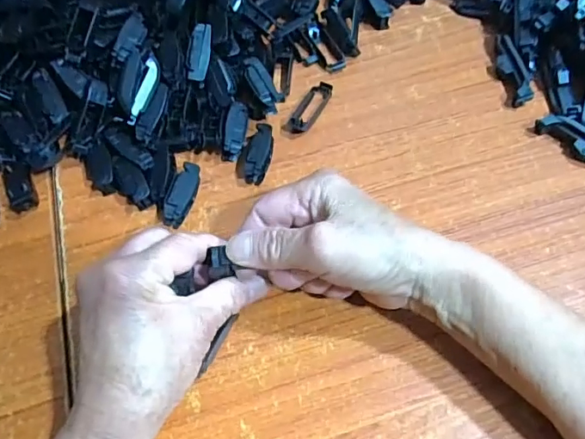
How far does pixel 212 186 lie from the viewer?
15.22 inches

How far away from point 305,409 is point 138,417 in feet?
0.33

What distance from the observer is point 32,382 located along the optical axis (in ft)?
1.05

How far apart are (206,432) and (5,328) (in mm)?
158

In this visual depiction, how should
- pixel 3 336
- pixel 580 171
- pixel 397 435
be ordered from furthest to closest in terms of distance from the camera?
1. pixel 580 171
2. pixel 3 336
3. pixel 397 435

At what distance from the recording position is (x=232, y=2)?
16.29 inches

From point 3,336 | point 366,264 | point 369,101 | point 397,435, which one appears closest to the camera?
point 366,264

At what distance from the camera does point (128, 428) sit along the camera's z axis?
0.25 m

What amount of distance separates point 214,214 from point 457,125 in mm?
207

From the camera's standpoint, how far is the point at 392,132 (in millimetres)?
407

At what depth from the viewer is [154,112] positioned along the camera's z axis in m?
0.38

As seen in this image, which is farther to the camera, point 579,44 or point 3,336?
point 579,44

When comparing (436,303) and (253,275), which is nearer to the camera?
(436,303)

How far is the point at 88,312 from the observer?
26.7cm

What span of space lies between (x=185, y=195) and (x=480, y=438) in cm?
24.7

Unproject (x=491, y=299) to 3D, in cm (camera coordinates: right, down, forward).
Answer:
(10.5, 4.2, 26.6)

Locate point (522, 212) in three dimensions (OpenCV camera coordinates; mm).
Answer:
(167, -5, 366)

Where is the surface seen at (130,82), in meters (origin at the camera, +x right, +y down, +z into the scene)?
(-0.122, -0.103, 0.378)

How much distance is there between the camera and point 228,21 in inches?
16.18

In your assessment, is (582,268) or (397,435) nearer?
(397,435)

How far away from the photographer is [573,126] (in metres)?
0.38

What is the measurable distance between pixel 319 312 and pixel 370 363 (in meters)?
0.05

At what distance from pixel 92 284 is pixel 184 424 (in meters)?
0.10
